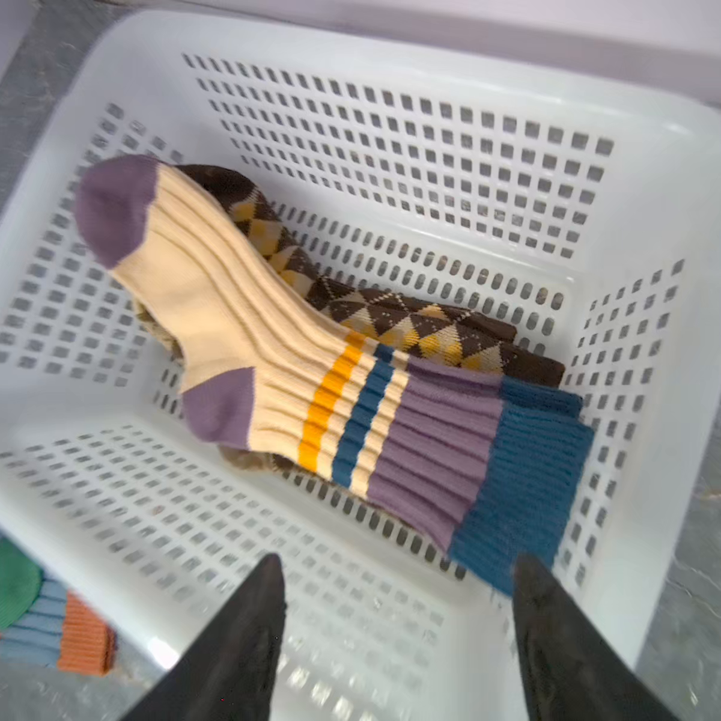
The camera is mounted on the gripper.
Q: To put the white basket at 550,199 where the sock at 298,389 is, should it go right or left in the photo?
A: Left.
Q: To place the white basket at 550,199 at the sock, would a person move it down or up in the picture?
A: Down.
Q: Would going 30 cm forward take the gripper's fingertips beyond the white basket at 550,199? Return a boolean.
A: True
